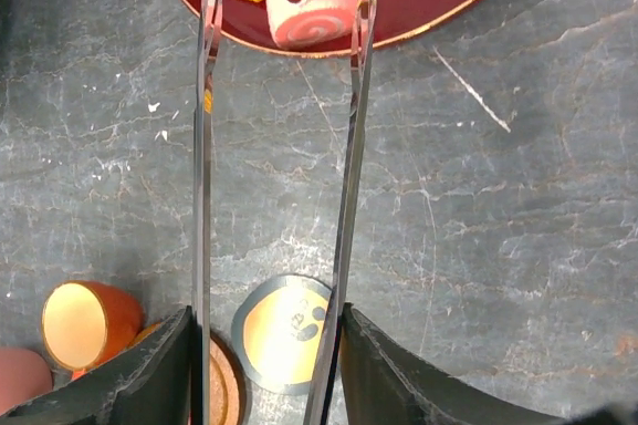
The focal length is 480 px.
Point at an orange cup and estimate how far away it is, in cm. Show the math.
Position in the image: (91, 318)
Endpoints: (75, 370), (103, 284)
Size in pixels = √((103 − 75)² + (370 − 284)²) = 90 px
Actual size ≈ 6.4 cm
Distance = focal length × actual size / size in pixels = 480 × 6.4 / 90 = 34.1 cm
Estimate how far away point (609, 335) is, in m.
0.258
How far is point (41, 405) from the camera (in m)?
0.076
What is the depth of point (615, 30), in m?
0.253
